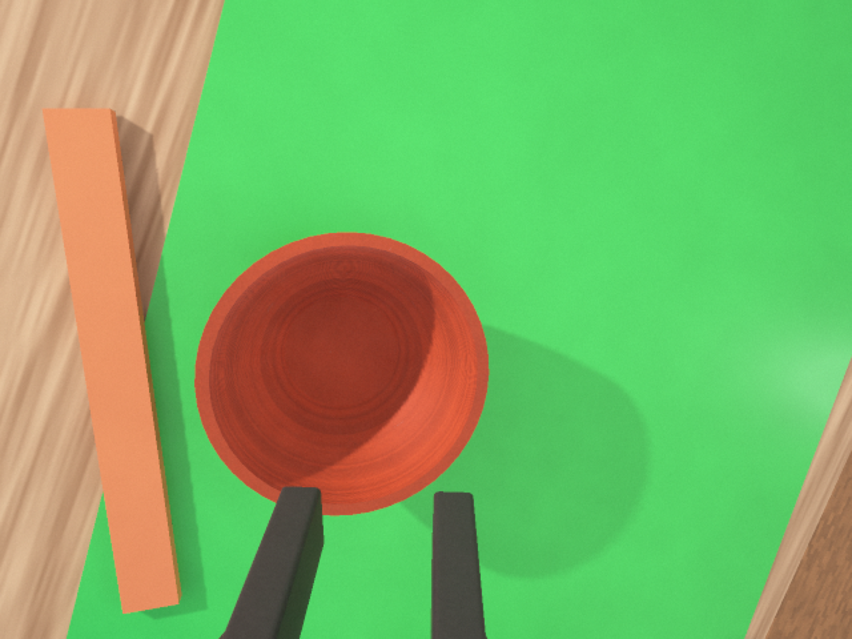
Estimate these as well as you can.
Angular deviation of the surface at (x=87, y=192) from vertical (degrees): 90
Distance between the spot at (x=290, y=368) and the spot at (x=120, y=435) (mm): 59
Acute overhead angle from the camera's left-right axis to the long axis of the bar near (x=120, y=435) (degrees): 87
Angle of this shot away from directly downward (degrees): 16
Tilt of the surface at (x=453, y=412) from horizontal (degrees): 72
